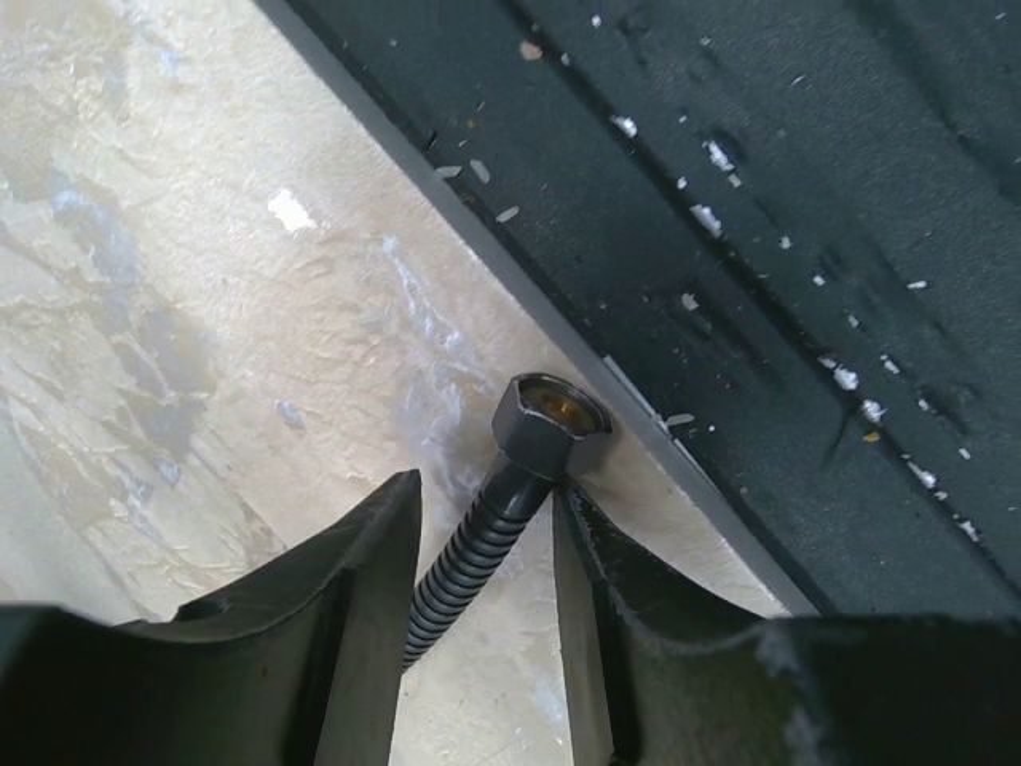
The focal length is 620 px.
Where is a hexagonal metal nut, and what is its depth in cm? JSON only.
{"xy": [554, 438], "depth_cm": 13.1}
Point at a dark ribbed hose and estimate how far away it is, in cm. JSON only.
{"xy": [512, 493], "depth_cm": 14.0}
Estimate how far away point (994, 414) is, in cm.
11.4
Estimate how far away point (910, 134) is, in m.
0.10
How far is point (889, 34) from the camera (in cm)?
10.0
